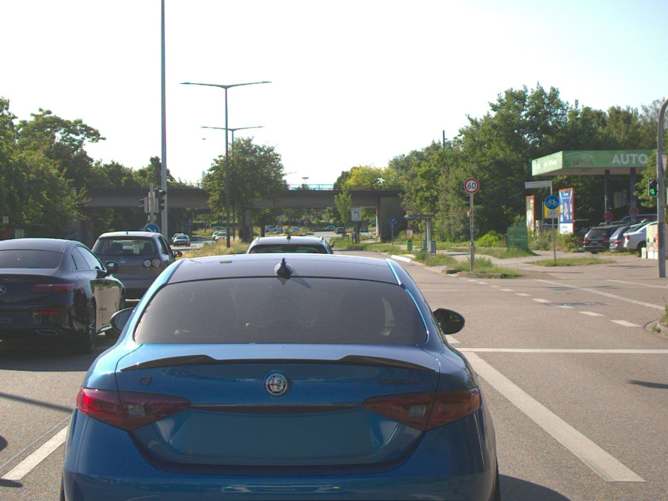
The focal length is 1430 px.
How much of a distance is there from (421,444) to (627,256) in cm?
5469

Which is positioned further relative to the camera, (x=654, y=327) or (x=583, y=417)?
(x=654, y=327)

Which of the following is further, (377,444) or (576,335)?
(576,335)

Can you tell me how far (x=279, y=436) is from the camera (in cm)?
536

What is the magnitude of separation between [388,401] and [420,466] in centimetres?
27

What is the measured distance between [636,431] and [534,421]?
0.88 metres

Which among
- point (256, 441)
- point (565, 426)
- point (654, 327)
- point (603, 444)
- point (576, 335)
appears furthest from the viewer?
point (654, 327)

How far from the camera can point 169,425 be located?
5.38 m

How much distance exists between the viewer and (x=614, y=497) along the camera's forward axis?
8427mm

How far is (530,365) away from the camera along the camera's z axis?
660 inches

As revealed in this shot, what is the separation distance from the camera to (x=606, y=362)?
17.3 metres

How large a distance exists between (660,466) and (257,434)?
4.97 metres

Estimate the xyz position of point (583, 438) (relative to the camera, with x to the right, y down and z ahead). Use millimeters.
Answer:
(1897, 1424, 10903)

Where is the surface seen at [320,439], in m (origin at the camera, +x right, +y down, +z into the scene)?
(-0.05, 0.70, 5.34)

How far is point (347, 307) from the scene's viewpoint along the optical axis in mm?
5937

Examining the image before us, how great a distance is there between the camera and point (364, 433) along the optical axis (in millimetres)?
5352

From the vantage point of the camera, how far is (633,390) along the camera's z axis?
567 inches

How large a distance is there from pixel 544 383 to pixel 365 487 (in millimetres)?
9790

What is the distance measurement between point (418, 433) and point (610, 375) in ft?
35.6

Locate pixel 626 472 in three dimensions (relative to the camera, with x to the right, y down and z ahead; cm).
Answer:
(192, 144, 935)

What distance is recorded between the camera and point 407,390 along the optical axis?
17.5 ft

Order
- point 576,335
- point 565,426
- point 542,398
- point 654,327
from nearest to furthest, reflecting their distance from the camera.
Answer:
point 565,426 < point 542,398 < point 576,335 < point 654,327

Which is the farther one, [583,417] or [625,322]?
[625,322]
